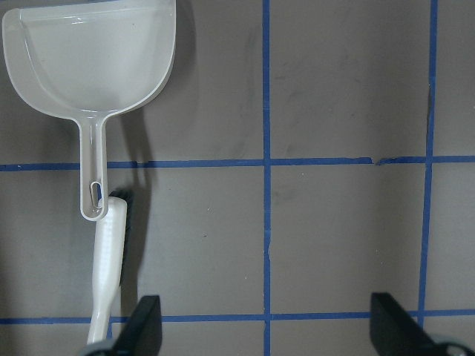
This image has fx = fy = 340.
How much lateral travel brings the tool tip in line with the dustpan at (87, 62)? Left 0.226m.
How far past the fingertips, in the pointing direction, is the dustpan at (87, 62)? 0.338m.
